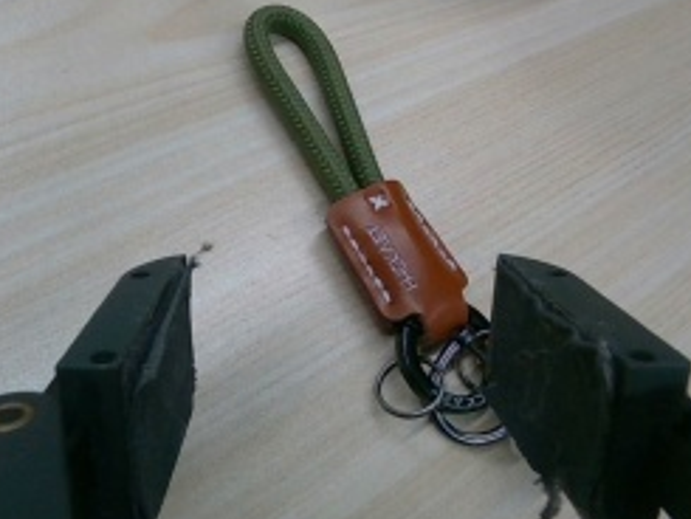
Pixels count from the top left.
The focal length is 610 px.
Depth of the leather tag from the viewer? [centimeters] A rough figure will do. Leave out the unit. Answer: 15
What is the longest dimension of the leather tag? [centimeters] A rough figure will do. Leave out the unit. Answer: 4
